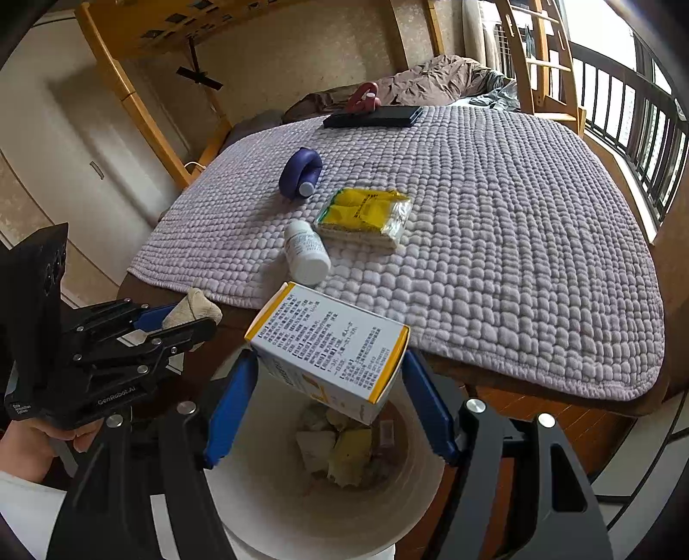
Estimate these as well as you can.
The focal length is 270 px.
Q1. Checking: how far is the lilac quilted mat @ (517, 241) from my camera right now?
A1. 18.0 centimetres

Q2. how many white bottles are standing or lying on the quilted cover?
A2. just one

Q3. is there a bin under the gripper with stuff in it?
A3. yes, there is

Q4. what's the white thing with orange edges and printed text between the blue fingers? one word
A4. box

